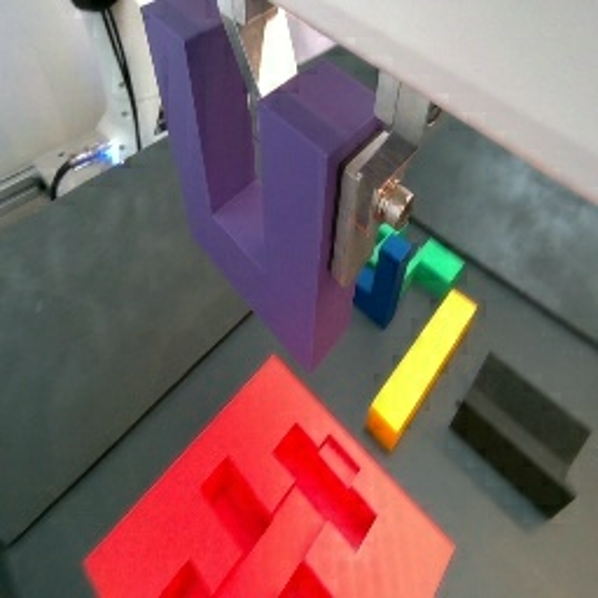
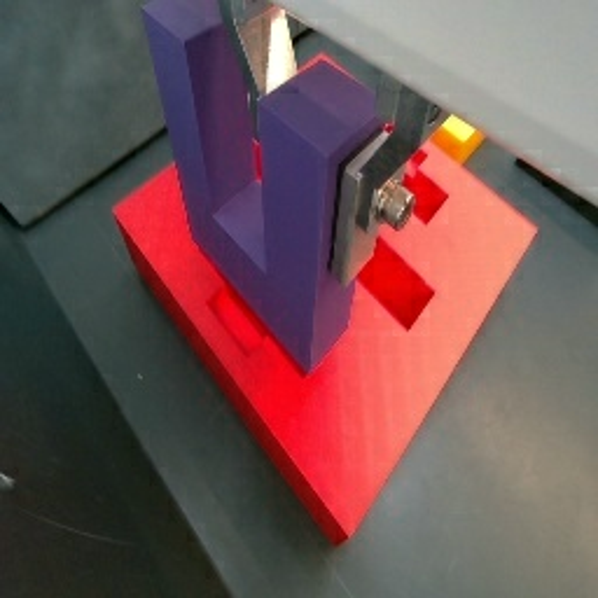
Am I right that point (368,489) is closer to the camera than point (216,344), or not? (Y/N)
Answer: Y
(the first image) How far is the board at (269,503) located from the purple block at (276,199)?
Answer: My estimate is 0.265m.
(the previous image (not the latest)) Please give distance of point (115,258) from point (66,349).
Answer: It's about 0.090m.
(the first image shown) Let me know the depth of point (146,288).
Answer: Looks like 0.438m.
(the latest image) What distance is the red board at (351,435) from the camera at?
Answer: About 0.209m.
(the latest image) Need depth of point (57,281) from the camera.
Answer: Estimated at 0.301m.
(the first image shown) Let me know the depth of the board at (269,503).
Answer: The depth is 0.338m.
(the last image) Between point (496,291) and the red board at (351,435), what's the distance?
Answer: Approximately 0.134m.
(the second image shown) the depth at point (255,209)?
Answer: 0.188m from the camera.
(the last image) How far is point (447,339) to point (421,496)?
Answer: Around 0.083m, point to point.
